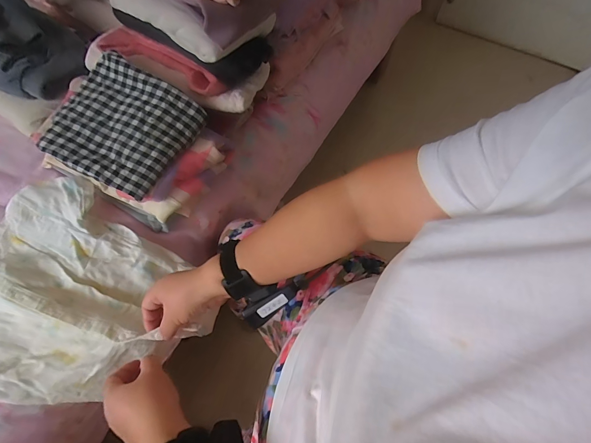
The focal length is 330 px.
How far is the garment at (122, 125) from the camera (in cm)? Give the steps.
Edge pixels: (67, 97), (174, 163)
Physical span ≈ 18.9 cm
Span in the image = sqrt((174 - 67)^2 + (163 - 97)^2) = 126 px
Depth = focal length * physical span / span in the image = 330 * 18.9 / 126 = 49.5 cm
